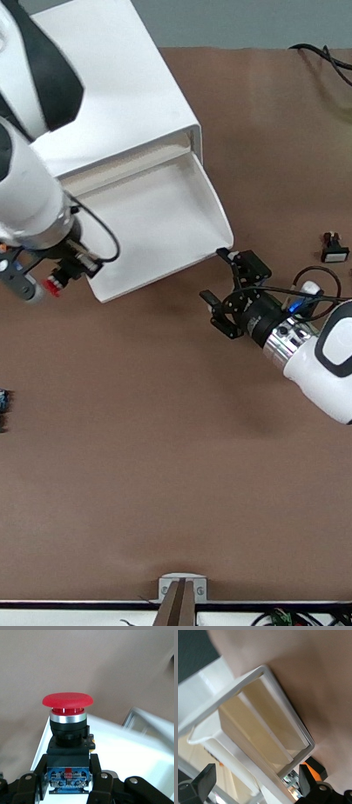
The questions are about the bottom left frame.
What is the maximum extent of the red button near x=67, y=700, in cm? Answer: It measures roughly 3.9cm.
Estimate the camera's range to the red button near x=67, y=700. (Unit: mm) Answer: 127mm, roughly.
